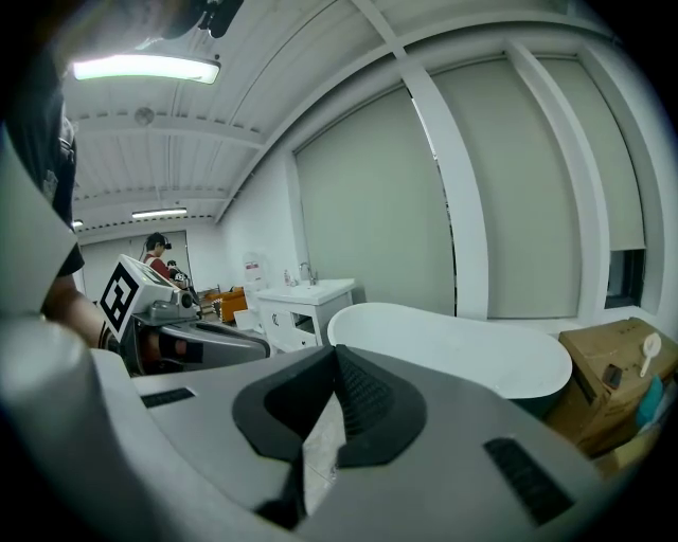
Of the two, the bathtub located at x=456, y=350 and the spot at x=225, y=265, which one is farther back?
The more distant is the spot at x=225, y=265.
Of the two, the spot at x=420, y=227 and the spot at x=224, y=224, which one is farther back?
The more distant is the spot at x=224, y=224.
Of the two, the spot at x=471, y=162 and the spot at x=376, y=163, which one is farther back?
The more distant is the spot at x=376, y=163.
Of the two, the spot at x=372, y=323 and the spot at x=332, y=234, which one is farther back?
The more distant is the spot at x=332, y=234.
